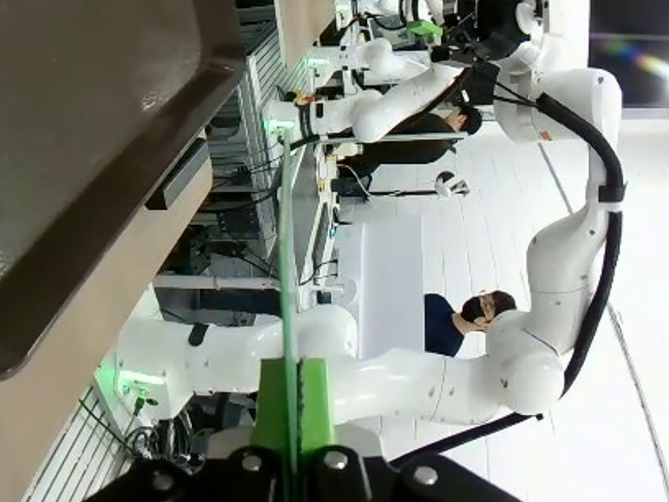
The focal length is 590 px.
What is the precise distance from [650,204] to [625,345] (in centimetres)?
149.8

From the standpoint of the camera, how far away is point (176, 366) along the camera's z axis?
3.040 ft

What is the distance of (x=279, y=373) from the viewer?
0.497 ft

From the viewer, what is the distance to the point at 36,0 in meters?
0.270

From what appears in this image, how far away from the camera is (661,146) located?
4490 millimetres

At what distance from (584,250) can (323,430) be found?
0.733m

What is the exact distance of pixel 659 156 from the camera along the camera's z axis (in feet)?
14.446

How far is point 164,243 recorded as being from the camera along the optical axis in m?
0.850

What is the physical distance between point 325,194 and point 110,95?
7.408ft

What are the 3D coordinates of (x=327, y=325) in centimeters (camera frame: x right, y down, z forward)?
(-1.1, 11.7, 92.5)

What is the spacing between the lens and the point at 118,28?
35.2 cm

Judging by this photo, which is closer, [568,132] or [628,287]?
[568,132]

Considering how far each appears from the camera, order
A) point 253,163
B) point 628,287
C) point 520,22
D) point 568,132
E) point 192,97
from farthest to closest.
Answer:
point 628,287 > point 253,163 > point 568,132 > point 520,22 > point 192,97

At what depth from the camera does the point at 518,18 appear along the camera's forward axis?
643mm

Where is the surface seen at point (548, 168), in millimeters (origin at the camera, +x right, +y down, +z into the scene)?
(1766, -659, 4633)

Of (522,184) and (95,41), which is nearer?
(95,41)

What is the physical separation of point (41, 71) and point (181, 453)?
1043 mm

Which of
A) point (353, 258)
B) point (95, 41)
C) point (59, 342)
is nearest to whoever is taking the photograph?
point (95, 41)

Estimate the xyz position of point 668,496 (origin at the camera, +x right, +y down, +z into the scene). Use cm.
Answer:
(160.9, 119.2, 237.0)

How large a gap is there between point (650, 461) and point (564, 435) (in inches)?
18.88

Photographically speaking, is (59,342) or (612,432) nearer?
(59,342)

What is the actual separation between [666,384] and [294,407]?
336.8cm

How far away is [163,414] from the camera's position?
993mm
